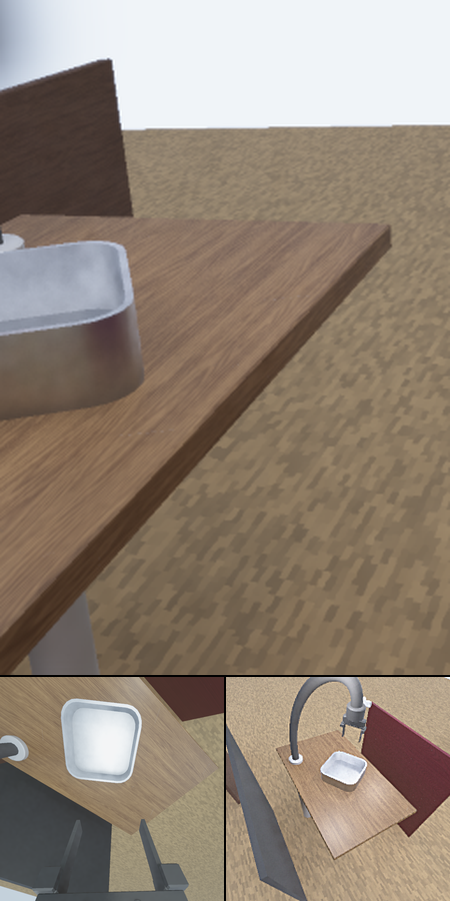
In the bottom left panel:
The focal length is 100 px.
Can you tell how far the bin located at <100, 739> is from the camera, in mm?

376 millimeters

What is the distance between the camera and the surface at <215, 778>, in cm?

117.0 centimeters

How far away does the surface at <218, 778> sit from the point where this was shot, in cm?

116.8 centimeters

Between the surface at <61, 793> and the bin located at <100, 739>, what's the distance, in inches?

11.9 inches

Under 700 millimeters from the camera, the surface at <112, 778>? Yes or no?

yes

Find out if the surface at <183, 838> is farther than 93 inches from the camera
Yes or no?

no

